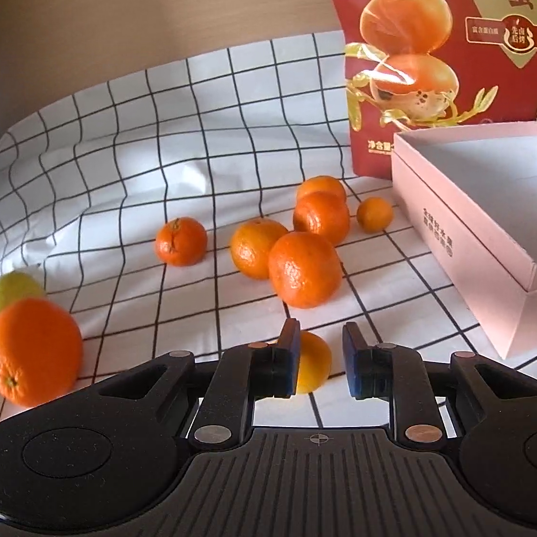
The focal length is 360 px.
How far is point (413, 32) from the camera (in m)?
0.276
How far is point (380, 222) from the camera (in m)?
0.285
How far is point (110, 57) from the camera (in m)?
0.303
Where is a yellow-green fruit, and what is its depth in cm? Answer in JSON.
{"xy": [17, 285], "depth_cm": 21.1}
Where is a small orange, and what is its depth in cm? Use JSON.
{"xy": [254, 237], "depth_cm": 24.4}
